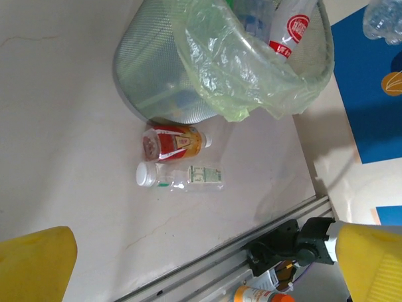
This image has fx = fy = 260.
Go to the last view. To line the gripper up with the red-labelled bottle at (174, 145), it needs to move 4.9 centimetres to the left.
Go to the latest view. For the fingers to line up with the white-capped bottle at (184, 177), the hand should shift 3.2 centimetres to the left.
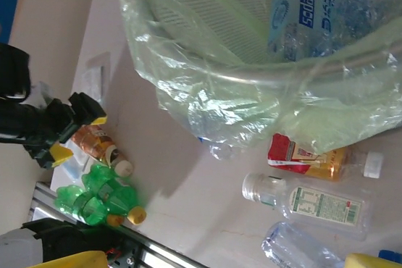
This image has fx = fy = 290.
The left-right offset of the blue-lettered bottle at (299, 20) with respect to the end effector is 7.2 centimetres to the right.
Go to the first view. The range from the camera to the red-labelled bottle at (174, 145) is 43.9 centimetres.
